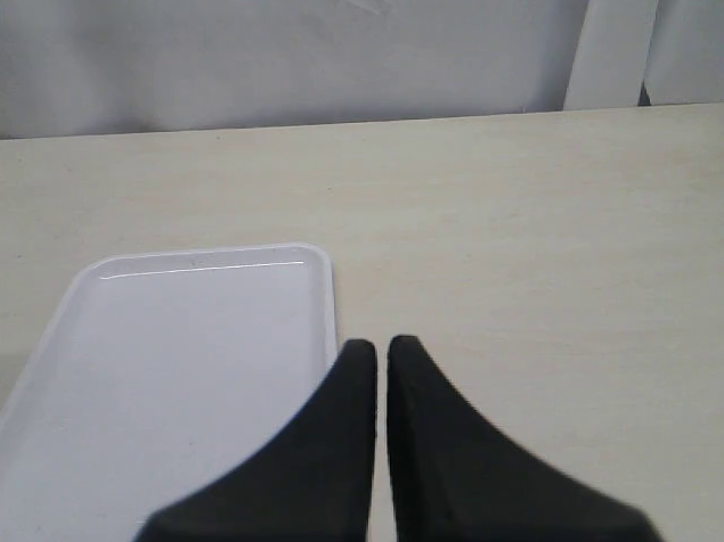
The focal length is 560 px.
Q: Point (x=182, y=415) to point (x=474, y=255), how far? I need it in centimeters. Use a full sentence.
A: The segment joining point (x=182, y=415) and point (x=474, y=255) has a length of 25 cm.
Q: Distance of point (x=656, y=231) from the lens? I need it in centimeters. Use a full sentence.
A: The camera is separated from point (x=656, y=231) by 48 cm.
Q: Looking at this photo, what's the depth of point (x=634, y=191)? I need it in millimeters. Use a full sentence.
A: Measured from the camera, point (x=634, y=191) is 534 mm away.
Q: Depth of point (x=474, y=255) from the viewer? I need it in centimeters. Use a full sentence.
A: The estimated depth of point (x=474, y=255) from the camera is 46 cm.
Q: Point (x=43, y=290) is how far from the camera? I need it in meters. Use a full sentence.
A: In camera coordinates, point (x=43, y=290) has a depth of 0.44 m.
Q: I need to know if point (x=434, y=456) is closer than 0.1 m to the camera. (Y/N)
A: Y
